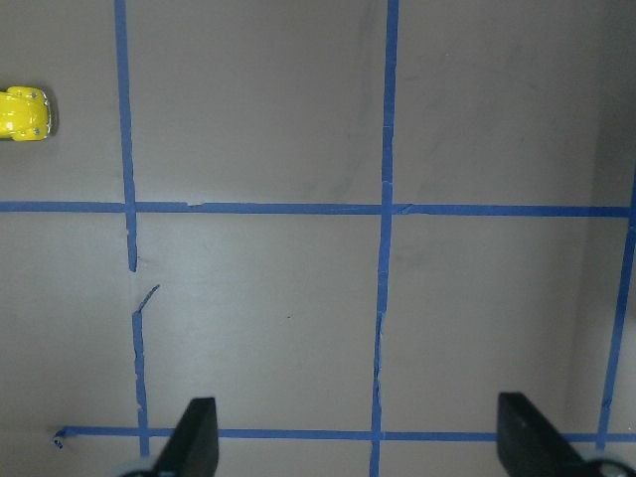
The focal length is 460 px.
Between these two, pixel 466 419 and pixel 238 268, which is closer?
pixel 238 268

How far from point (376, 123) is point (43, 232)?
0.339 m

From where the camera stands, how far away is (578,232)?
449 mm

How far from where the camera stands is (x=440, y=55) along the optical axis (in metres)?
0.418

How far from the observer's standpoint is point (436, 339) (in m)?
0.470

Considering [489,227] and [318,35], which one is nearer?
[318,35]

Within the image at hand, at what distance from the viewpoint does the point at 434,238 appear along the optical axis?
45.1 centimetres

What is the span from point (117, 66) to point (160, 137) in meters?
0.073

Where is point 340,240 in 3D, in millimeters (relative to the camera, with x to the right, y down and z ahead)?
(20, 2, 452)

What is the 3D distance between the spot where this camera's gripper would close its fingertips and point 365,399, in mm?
344

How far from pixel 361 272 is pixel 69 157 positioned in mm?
301

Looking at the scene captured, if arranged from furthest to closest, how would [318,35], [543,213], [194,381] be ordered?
[194,381], [543,213], [318,35]

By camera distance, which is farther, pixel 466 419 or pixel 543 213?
pixel 466 419

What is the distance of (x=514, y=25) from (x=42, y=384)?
0.583m

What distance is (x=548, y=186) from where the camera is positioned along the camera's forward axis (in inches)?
17.33

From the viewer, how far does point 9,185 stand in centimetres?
44.4

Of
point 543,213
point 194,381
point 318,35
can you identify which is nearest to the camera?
point 318,35

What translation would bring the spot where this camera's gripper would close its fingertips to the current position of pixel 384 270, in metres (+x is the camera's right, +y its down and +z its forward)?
(0.052, -0.026, 0.297)

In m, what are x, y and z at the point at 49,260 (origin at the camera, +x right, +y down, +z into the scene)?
(-0.269, 0.022, 0.457)

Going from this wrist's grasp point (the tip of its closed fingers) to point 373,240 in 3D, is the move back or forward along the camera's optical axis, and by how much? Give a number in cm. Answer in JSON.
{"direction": "forward", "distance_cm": 29.1}

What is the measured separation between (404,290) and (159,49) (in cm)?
32.4

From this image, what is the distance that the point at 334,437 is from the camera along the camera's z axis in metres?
0.492

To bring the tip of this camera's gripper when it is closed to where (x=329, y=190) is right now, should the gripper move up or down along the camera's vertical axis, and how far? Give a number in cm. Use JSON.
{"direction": "up", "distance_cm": 10.4}

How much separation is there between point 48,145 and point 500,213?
0.436 m

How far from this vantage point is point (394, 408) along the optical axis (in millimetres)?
485

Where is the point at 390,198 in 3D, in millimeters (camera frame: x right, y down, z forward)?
(67, -39, 443)

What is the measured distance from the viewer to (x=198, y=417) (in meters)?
0.130
